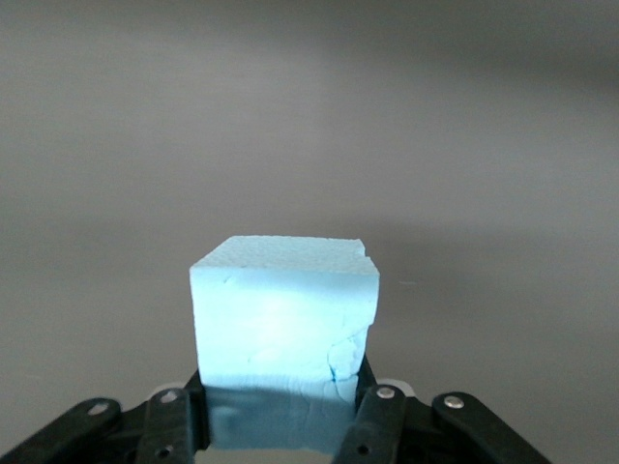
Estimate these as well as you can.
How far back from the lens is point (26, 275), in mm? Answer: about 501 mm
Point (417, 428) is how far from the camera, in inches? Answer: about 4.2 in
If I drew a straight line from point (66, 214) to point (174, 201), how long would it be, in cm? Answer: about 14.4 cm
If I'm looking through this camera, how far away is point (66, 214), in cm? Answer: about 48.0 cm
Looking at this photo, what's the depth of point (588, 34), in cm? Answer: about 42.2 cm
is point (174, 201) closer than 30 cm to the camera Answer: nope
